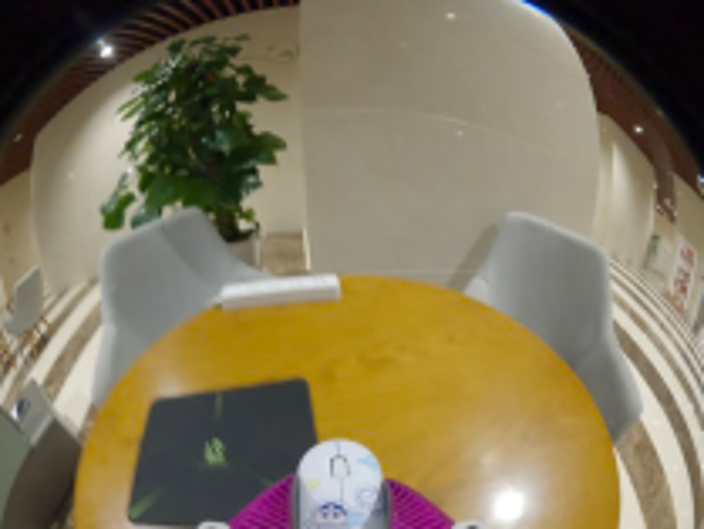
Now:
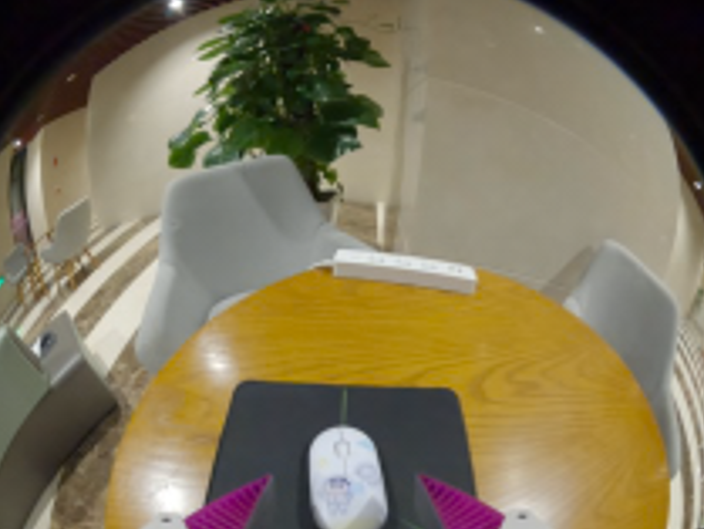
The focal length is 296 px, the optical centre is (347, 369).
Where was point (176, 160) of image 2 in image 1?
[108, 223]
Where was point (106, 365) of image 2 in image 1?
[75, 424]
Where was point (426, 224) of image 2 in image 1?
[322, 245]
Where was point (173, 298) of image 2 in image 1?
[117, 352]
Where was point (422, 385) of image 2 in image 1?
[280, 380]
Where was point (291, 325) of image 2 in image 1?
[189, 355]
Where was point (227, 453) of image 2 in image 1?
[146, 449]
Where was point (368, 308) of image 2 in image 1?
[246, 330]
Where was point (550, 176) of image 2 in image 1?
[435, 169]
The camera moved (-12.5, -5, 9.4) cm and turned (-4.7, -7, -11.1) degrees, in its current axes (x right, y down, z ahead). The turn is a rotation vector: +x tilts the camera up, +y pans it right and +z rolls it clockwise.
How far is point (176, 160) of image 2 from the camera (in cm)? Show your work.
Match in image 1: (108, 223)
Lens distortion: too large to triangulate
Depth by eye ≈ 100.4 cm
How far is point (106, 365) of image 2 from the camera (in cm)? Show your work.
Match in image 1: (75, 424)
Lens distortion: too large to triangulate
Depth by eye ≈ 133.3 cm
